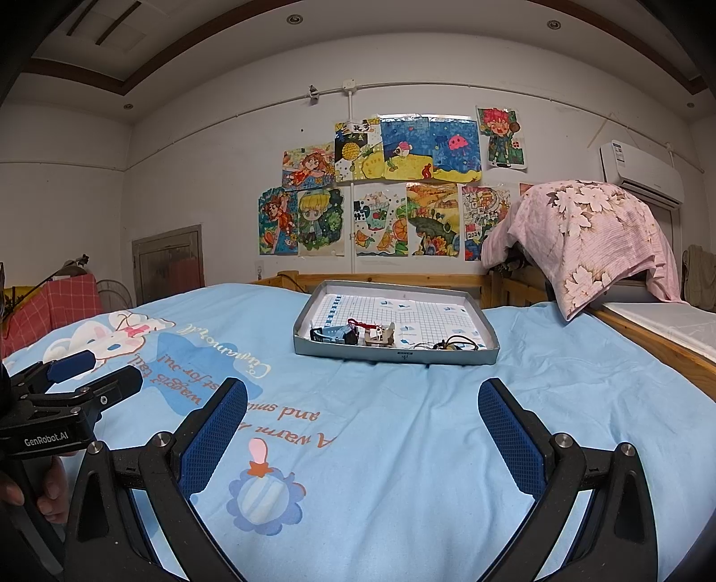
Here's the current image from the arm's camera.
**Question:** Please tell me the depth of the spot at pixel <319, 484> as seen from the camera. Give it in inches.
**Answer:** ~7.2 inches

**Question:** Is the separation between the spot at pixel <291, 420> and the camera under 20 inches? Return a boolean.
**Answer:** True

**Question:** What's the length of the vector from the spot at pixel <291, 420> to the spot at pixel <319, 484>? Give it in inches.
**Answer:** ~4.3 inches

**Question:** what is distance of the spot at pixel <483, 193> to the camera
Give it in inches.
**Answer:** ~46.7 inches

